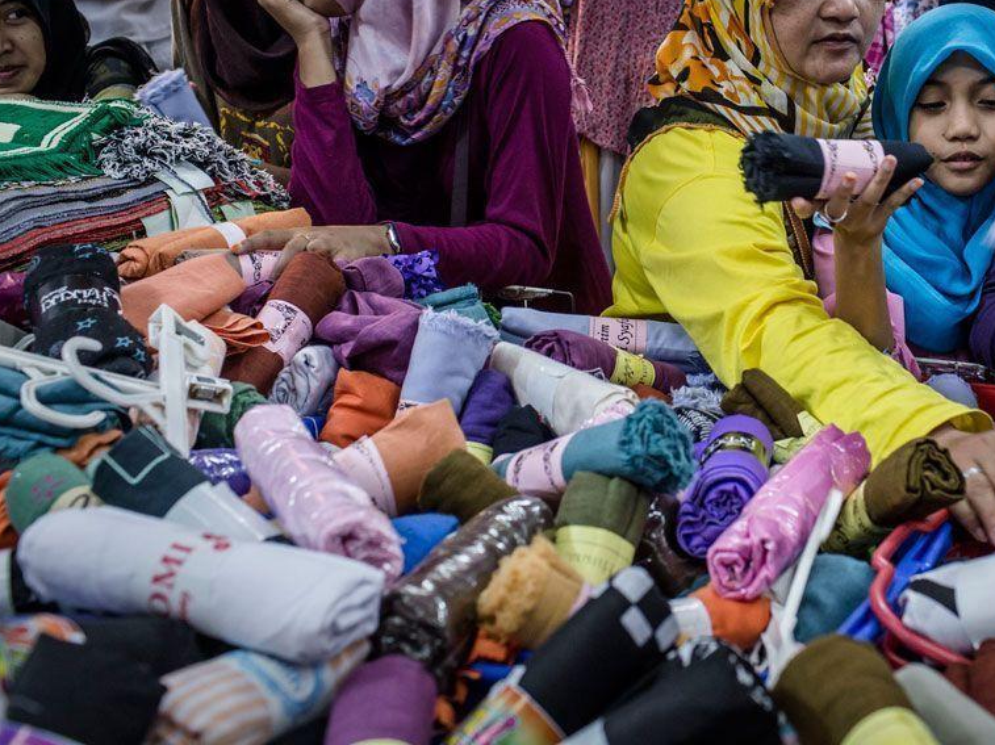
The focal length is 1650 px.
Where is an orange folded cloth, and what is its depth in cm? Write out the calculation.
Pixel: (199, 238)
Endpoints: (118, 263), (308, 213)
Size in pixels = √((308 − 118)² + (263 − 213)²) = 196 px
Actual size ≈ 21.2 cm
Distance from the camera = focal length × actual size / size in pixels = 1650 × 21.2 / 196 = 178.5 cm
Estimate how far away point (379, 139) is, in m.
2.226
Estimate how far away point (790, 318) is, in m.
1.719
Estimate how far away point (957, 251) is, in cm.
192.7
